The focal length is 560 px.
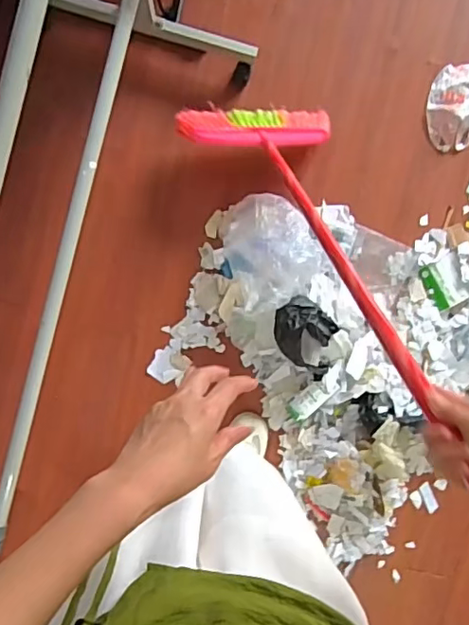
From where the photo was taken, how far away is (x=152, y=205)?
1.28m

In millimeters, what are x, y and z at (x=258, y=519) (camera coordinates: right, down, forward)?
(29, 257, 673)

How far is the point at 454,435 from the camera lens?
18.44 inches

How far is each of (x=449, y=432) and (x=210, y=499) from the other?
430 millimetres

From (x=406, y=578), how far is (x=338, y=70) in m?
1.20

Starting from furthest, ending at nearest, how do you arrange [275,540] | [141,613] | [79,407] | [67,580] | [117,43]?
[79,407]
[117,43]
[275,540]
[141,613]
[67,580]

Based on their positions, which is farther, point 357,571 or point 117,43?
point 357,571

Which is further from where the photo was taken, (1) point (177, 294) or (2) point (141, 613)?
(1) point (177, 294)

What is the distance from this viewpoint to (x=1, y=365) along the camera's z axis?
49.10 inches

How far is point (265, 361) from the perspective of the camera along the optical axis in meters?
1.27

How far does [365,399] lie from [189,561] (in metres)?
0.77

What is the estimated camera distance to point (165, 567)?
51.0 cm

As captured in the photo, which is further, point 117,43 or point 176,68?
point 176,68

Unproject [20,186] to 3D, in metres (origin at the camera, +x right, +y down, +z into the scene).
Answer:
(-0.450, -0.263, 1.249)

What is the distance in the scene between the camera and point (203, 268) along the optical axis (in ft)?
4.21

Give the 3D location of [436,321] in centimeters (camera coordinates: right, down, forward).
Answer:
(47.2, 2.2, 127.9)

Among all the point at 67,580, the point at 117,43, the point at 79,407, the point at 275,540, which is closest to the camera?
the point at 67,580

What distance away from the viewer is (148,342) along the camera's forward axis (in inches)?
50.33

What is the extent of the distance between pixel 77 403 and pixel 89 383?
0.05 meters

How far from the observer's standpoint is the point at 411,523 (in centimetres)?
128.2

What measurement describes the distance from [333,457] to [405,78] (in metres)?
0.88

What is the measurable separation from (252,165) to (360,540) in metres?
0.91

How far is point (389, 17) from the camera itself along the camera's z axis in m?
1.30
